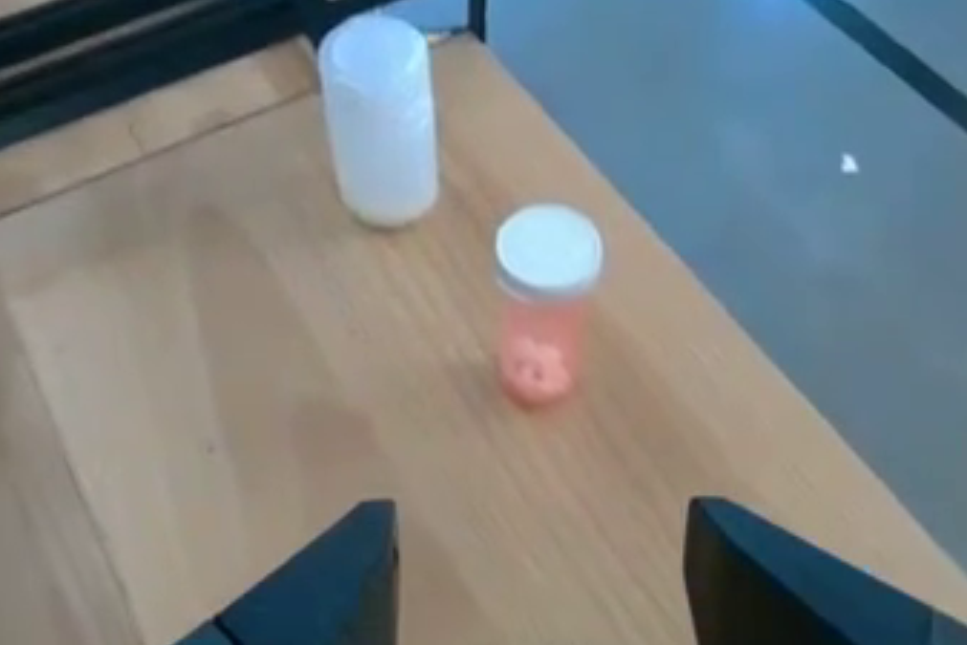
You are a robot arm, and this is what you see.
<question>Would moving the gripper leftward in the image take it from the white bottle at (377,50) toward the pink bottle at (549,245)?</question>
<answer>no</answer>
<question>After a horizontal flip of the image, would the white bottle at (377,50) sit on the left side of the pink bottle at (549,245)?</question>
<answer>no</answer>
